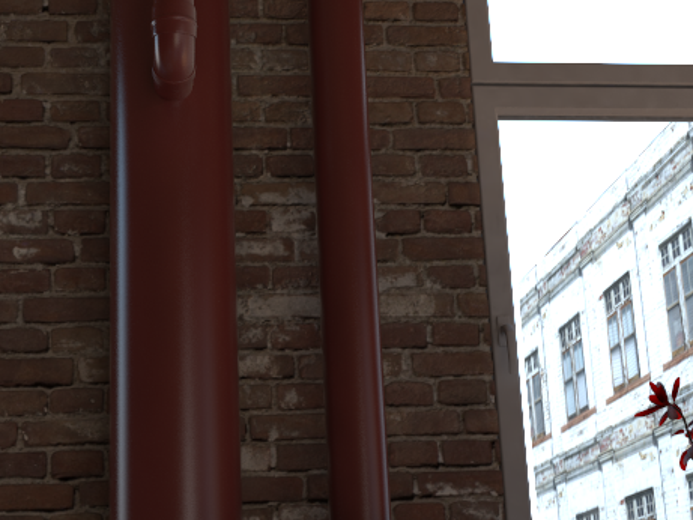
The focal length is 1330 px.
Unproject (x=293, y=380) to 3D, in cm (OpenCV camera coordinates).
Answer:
(-11, 26, 288)

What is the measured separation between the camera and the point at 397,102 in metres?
3.11

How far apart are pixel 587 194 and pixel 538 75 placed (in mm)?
318

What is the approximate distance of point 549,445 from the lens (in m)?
3.01

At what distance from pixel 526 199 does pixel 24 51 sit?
48.1 inches

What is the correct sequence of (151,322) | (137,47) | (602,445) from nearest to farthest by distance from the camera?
(151,322) → (137,47) → (602,445)

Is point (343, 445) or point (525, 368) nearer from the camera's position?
point (343, 445)

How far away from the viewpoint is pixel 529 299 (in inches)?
122

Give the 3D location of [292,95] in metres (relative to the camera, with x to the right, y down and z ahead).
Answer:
(-0.13, -0.38, 3.08)

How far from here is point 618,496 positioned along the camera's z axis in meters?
3.00

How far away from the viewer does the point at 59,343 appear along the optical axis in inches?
111

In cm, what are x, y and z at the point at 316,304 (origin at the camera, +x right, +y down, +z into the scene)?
(-7, 10, 294)

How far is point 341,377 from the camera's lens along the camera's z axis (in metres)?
2.65

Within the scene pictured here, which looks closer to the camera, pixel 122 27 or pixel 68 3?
pixel 122 27

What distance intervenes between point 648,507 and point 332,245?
0.96 metres

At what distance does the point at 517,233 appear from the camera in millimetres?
3155

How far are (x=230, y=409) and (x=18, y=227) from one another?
2.25ft

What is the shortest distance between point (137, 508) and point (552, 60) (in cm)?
156

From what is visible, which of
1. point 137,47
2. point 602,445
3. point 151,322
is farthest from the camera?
point 602,445

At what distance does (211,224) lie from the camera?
2651mm

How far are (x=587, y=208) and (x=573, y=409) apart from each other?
50 cm

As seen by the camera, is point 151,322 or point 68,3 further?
point 68,3

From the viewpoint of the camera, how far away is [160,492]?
97.0 inches
